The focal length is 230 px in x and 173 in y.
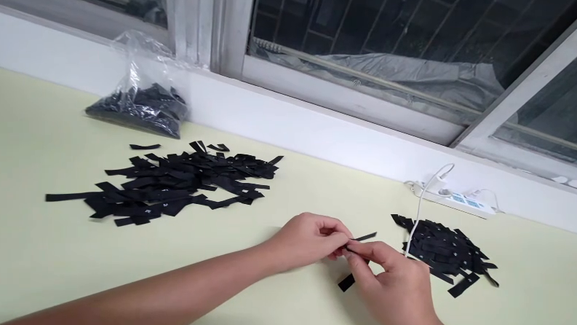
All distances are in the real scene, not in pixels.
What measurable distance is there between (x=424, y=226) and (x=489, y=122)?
0.42 meters

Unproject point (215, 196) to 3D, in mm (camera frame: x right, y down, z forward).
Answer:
(-116, 76, 395)

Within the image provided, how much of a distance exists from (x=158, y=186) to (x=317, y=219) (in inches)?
9.79

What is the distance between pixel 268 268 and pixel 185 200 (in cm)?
20.5

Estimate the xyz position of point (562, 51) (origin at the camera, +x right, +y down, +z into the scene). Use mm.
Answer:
(541, -290, 443)

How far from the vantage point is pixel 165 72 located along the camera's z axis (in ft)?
1.99

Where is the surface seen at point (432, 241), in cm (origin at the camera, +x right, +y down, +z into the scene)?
(26.2, 18.9, 36.7)

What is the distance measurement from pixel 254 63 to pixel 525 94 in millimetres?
651

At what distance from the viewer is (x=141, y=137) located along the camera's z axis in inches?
21.18

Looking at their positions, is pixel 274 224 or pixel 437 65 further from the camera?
pixel 437 65

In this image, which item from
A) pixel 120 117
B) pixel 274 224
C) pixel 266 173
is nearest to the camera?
pixel 274 224

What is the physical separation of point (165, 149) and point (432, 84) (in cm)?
81.8

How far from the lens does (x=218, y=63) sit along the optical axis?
68.8cm

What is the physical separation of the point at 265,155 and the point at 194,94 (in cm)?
25.1

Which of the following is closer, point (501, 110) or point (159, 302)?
point (159, 302)

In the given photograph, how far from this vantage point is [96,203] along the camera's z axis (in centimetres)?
33.5

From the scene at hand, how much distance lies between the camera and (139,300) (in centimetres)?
17.1

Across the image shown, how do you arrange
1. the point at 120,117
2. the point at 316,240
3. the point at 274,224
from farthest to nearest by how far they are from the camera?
1. the point at 120,117
2. the point at 274,224
3. the point at 316,240

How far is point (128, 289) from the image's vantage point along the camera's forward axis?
0.18 m

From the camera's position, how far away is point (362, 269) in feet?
0.75

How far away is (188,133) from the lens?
0.60 meters

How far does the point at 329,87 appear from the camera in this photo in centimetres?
67.7

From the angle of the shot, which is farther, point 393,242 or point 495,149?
point 495,149
